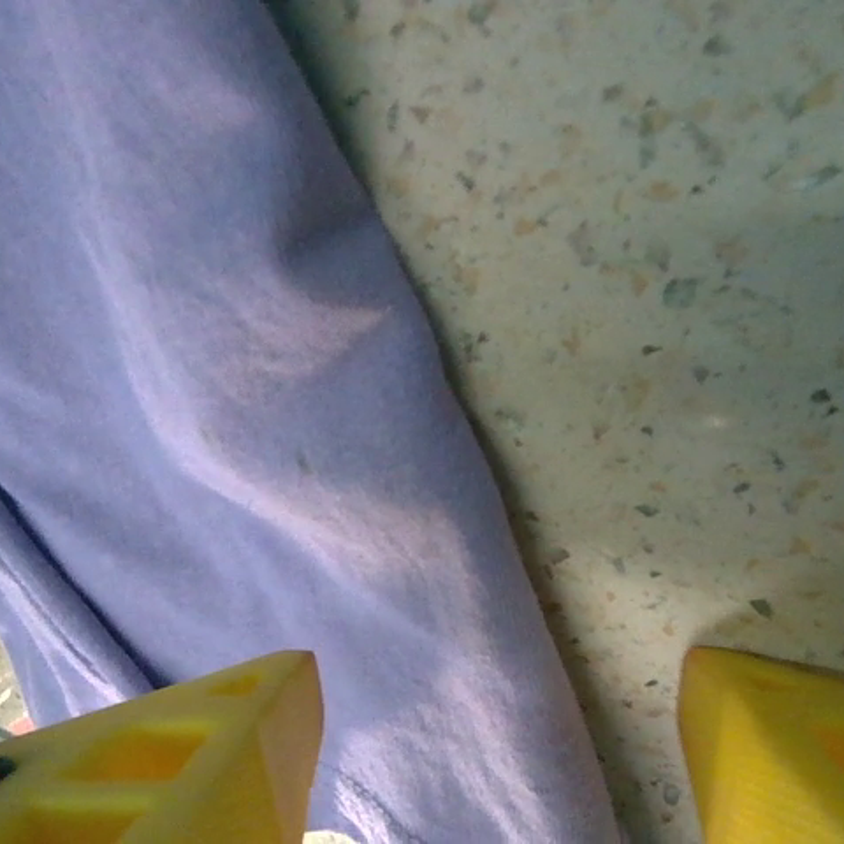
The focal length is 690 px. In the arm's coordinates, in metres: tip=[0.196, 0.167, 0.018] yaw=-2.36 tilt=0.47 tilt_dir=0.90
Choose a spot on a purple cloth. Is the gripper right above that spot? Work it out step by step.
Purple cloth: at (203, 461)
Spot straight below the gripper: (513, 662)
Error right in the image ≈ -0.050 m
Error up in the image ≈ 0.022 m
Image right, in the arm's axes = (cos(yaw), sin(yaw)) = (cos(-2.36), sin(-2.36)) = (-0.710, -0.704)
Image up, in the arm's axes = (-sin(yaw), cos(yaw)) = (0.704, -0.710)
Move = error right × image right + error up × image up = -0.050 × (-0.710, -0.704) + 0.022 × (0.704, -0.710) = (0.051, 0.020) m
Target = tip + move = (0.196, 0.167) + (0.051, 0.020) = (0.247, 0.187) m
Length of the move = √(0.051² + 0.020²) = 0.055 m
Lined up (within 0.02 m)? 0.055 ≥ 0.02, so no
